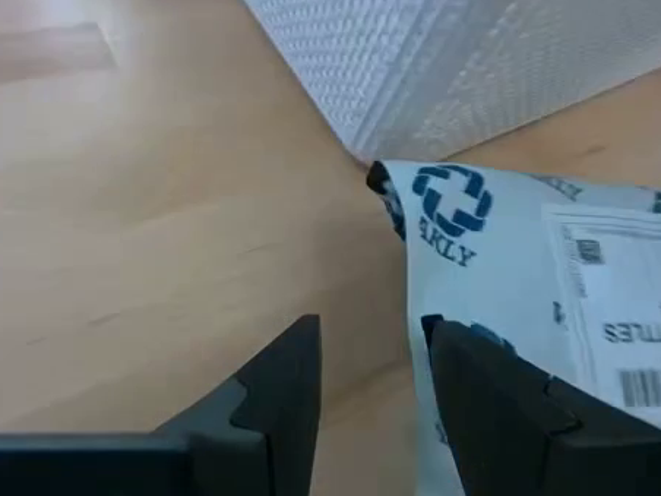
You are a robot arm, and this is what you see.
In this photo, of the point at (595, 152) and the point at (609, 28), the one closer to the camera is the point at (609, 28).
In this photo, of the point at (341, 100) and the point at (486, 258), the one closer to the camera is the point at (486, 258).
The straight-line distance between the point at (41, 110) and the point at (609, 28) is 19.3cm.
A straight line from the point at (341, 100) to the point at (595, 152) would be 14.6cm long.
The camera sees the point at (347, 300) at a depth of 16.1cm.
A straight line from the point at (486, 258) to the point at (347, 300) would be 5.3cm long.
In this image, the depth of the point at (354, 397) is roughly 14.8cm.
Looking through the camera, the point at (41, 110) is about 15.7cm away.
